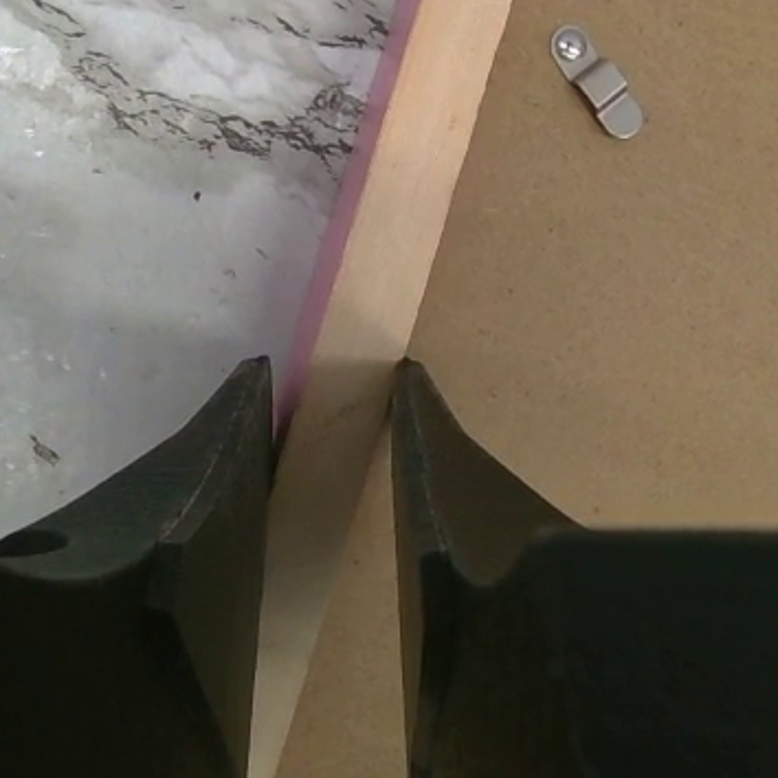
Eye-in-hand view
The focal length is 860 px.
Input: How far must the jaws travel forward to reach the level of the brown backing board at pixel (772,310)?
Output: I'd say 2.4 cm.
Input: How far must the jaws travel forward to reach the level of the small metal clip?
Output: I'd say 4.8 cm.
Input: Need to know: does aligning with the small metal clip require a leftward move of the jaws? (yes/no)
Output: No
